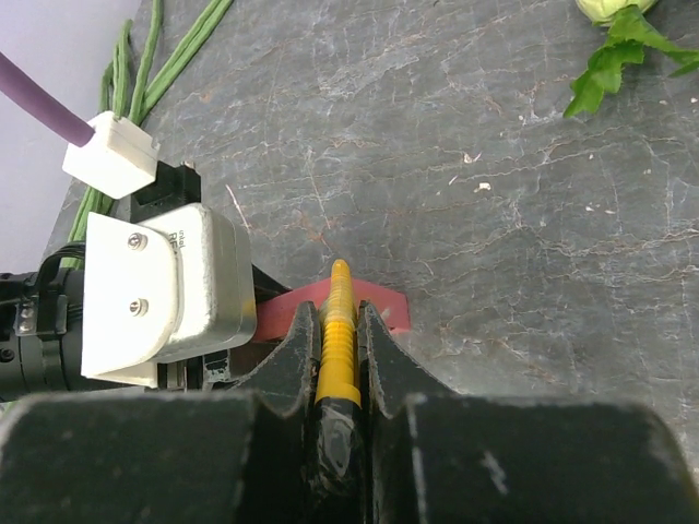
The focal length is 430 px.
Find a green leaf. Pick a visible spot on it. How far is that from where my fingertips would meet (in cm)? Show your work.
Where the fingertips would meet: at (341, 315), depth ≈ 14.9 cm
Green leaf: at (601, 79), depth ≈ 23.9 cm
Ahead = object depth - fingertip depth = 23.9 - 14.9 = 9.0 cm
Right of the fingertips ≈ 14.6 cm
Down from the fingertips ≈ -12.2 cm
Distance = √(ahead² + right² + down²) = √(9.0² + 14.6² + (-12.2)²) = 21.0 cm
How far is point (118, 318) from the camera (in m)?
0.119
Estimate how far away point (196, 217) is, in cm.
12.4
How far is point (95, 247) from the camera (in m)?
0.130
